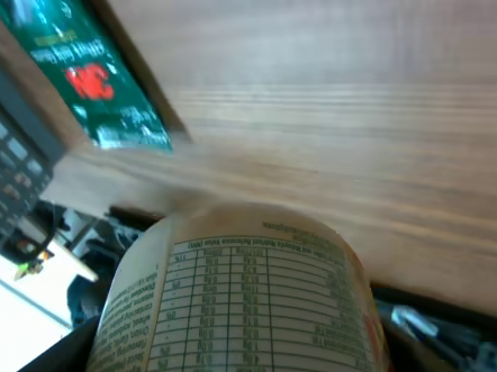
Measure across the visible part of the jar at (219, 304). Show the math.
Real size ≈ 6.0 cm
Edge pixels: (106, 304), (373, 304)
Size in the image = 373 − 106 = 267 px
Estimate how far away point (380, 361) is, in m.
0.072
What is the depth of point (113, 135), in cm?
37.1
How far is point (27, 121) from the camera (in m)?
0.462
